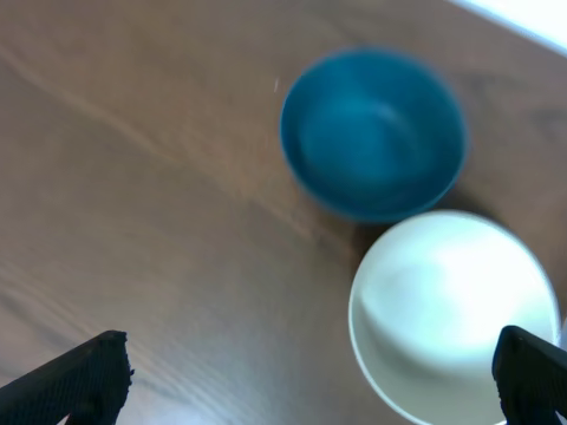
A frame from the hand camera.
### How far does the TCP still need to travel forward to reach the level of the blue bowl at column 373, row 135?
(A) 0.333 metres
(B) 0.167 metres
A

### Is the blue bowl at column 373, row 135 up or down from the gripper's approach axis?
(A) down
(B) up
A

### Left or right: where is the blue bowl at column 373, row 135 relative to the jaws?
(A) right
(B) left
A

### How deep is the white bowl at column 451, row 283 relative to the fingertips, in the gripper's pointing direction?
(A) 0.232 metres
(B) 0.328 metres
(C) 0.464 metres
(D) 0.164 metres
A

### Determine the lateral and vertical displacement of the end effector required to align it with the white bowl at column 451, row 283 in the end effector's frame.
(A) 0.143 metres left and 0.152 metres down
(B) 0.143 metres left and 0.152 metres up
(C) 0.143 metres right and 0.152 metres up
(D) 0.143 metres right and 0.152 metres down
D

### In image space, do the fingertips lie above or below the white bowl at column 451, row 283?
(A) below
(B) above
A

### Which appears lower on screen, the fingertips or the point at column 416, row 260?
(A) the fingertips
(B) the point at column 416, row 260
A

